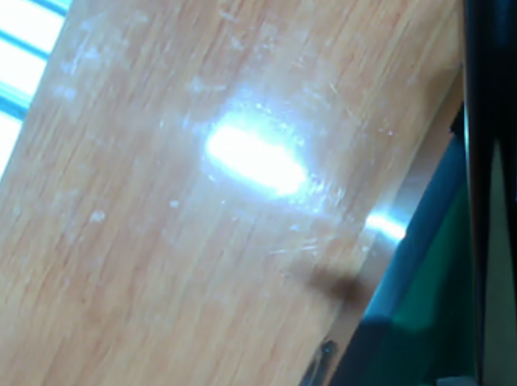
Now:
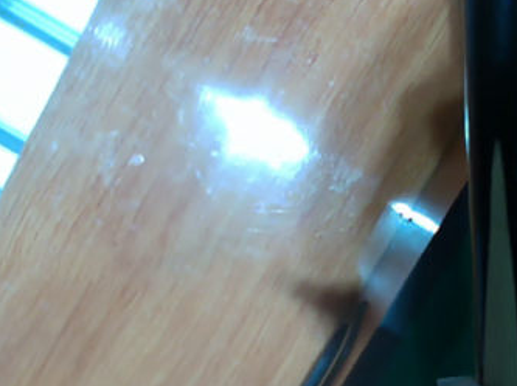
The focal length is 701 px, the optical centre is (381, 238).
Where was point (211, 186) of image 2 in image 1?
[174, 236]
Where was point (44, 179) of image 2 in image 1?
[10, 242]
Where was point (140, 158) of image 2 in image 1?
[101, 215]
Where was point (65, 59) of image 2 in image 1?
[20, 124]
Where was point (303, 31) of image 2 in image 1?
[251, 77]
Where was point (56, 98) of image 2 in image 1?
[15, 163]
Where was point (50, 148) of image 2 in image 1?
[13, 211]
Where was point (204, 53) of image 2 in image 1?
[155, 106]
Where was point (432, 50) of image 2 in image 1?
[381, 84]
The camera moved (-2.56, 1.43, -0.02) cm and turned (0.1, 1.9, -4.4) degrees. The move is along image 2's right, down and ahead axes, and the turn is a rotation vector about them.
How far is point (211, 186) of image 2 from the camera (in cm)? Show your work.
In image 1: (174, 236)
Lens distortion: small
With the camera's turn undone = (174, 236) rotated by (-0.1, -1.9, 4.4) degrees = (149, 220)
Parallax in x = 149 − 211 = -62 px
Pixels from centre = 149 − 381 = -232 px
Depth = (focal length × move right − pixels from centre × move ahead) / parallax = (701 × (-2.56) − (-232) × (-0.02)) / (-62) = (-1794.56 − 4.64) / (-62) = -1799.2 / (-62) = 29.0 cm
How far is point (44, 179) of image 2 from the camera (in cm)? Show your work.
In image 1: (10, 242)
Lens distortion: small
With the camera's turn undone = (10, 242) rotated by (-0.1, -1.9, 4.4) degrees = (-20, 213)
Parallax in x = -20 − 44 = -64 px
Pixels from centre = -20 − 381 = -401 px
Depth = (focal length × move right − pixels from centre × move ahead) / parallax = (701 × (-2.56) − (-401) × (-0.02)) / (-64) = (-1794.56 − 8.02) / (-64) = -1802.58 / (-64) = 28.2 cm
